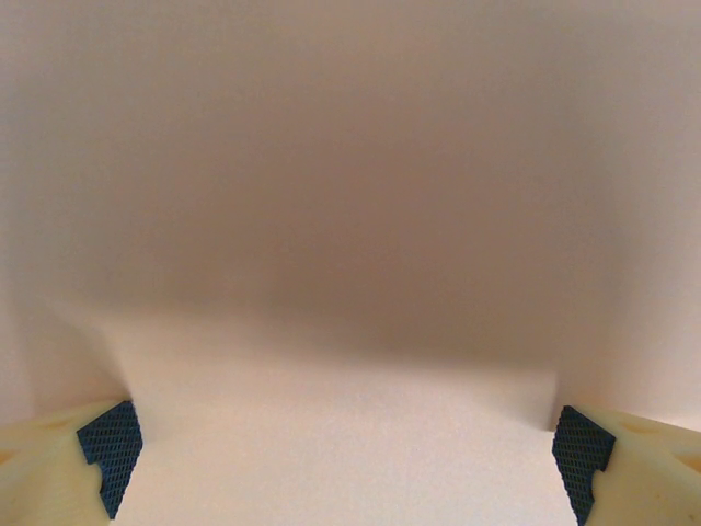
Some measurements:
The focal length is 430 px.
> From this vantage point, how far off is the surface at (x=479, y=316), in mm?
88 millimeters
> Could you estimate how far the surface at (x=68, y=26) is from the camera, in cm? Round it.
7 centimeters
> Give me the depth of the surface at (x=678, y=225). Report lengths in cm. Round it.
8 centimeters
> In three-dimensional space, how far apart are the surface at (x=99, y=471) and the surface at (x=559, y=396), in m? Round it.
0.10 meters
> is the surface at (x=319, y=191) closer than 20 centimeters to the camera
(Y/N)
Y
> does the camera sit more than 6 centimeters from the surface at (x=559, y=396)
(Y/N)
Y
